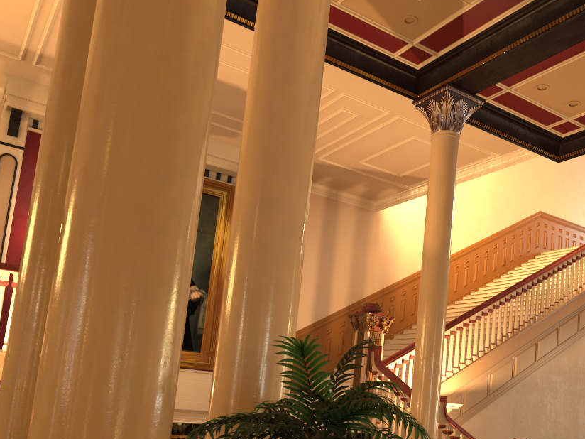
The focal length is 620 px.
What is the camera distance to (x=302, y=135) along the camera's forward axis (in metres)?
2.89

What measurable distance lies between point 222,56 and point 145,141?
7.42 m

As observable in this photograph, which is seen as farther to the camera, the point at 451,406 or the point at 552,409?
the point at 552,409

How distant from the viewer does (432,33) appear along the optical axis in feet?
24.7

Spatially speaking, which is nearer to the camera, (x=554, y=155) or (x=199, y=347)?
(x=554, y=155)

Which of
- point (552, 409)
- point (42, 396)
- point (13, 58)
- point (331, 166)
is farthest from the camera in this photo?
point (331, 166)

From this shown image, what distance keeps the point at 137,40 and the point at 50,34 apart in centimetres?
780

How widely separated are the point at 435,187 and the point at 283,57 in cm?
523

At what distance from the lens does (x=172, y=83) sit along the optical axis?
1685 millimetres

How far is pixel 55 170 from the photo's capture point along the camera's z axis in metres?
2.36

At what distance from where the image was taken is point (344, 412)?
6.09ft

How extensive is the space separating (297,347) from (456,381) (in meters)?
7.86

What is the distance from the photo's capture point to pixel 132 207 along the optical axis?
157 centimetres

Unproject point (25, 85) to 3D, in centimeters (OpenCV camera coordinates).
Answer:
(-406, -198, 1000)

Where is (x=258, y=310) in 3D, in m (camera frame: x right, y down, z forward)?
(-0.14, 0.39, 2.62)

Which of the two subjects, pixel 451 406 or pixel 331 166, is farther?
pixel 331 166

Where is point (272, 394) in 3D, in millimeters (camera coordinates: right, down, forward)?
(-77, 739, 2552)

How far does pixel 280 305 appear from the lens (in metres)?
2.66

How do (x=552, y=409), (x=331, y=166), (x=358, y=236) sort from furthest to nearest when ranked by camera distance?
(x=358, y=236) → (x=331, y=166) → (x=552, y=409)

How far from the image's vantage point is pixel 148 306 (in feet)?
5.03

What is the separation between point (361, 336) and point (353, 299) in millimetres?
4687

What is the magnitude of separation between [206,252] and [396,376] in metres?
4.80

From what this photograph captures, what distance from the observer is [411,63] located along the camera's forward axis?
26.7 feet
